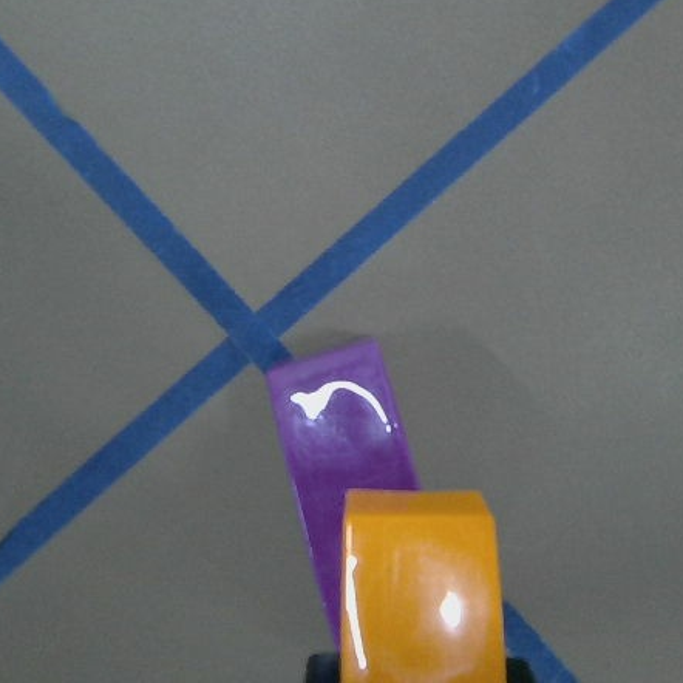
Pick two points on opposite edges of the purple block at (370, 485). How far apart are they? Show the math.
Real size ~ 3.3 cm
Edge pixels: (298, 504), (416, 474)
Size in pixels = sqrt((416 - 298)**2 + (504 - 474)**2) = 122 px
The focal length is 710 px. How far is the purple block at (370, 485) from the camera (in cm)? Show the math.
Depth = focal length * real size / size in pixels = 710 * 3.3 / 122 = 19.2 cm
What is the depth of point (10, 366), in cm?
20.5
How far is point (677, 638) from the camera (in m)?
0.215
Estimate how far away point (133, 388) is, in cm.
20.7
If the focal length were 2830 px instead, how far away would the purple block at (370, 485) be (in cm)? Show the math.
Depth = focal length * real size / size in pixels = 2830 * 3.3 / 122 = 76.5 cm
